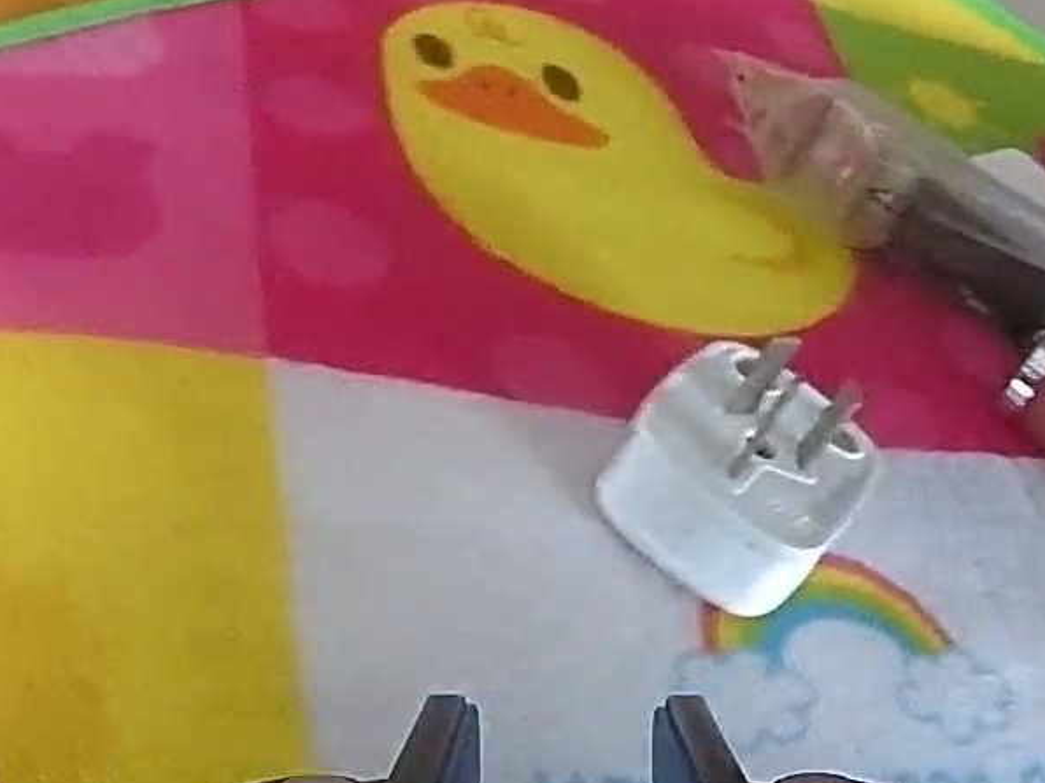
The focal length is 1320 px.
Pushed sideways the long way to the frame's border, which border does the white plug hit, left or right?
left
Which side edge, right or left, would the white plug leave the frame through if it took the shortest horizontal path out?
right
